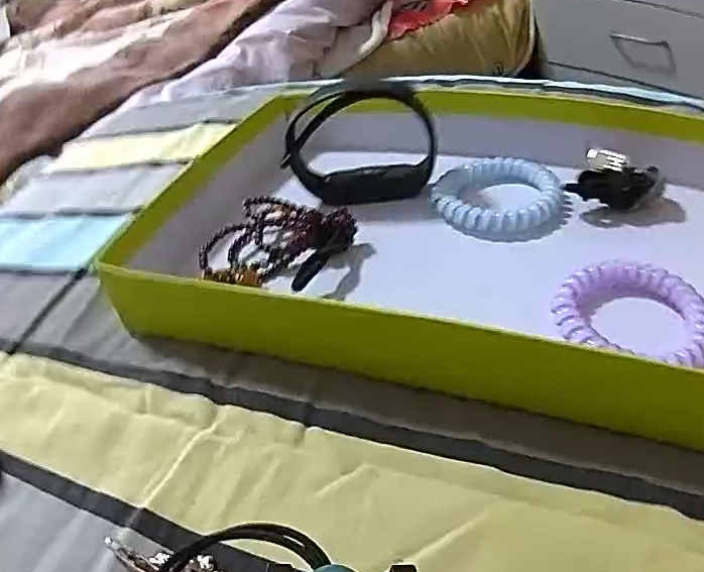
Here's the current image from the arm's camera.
Question: What's the difference between how far the brown blanket located at column 96, row 56 is and how far the white floor located at column 460, row 284 is from the camera (inches)?
Answer: 30.3

Question: What's the difference between how far the spot at pixel column 627, row 156 is and how far the worktop located at column 591, row 561 is from the camera (inches)?
Answer: 4.9

Question: What's the difference between how far the spot at pixel column 240, row 235 is and how far the spot at pixel column 263, row 364 is from the camera (inches)?
Answer: 2.4

Question: What's the difference between how far the spot at pixel column 546, row 45 is and how far the spot at pixel column 423, row 215 is from the camera (inches)?
Answer: 29.1

Question: What's the difference between how far the spot at pixel column 429, row 281 is and how far the spot at pixel column 580, row 328 is from the camera (inches)?
Answer: 1.5

